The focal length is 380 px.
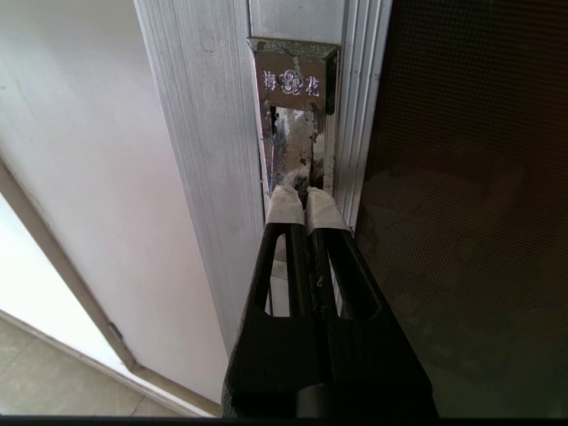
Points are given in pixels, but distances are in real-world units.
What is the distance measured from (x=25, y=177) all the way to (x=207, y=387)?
2.668ft

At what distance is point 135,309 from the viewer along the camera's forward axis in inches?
39.59

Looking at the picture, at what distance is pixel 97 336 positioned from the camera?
1.24 metres

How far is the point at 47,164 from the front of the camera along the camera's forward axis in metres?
0.70

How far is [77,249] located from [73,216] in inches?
5.69

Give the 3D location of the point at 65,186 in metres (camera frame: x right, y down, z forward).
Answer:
(-0.424, -0.051, 0.723)

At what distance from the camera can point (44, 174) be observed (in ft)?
2.38

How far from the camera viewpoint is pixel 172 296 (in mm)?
838

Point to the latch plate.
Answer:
(296, 118)

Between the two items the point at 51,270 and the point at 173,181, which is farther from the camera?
the point at 51,270

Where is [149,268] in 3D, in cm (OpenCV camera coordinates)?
(-28.6, 11.9, 79.8)

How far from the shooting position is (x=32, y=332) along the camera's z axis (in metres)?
1.61

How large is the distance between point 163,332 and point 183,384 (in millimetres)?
377

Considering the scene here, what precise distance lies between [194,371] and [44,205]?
0.65m

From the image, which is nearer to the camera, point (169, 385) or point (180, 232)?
point (180, 232)

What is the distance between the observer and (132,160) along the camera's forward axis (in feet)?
1.88

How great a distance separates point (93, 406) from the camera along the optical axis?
144.3 cm

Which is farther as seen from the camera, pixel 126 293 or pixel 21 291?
pixel 21 291
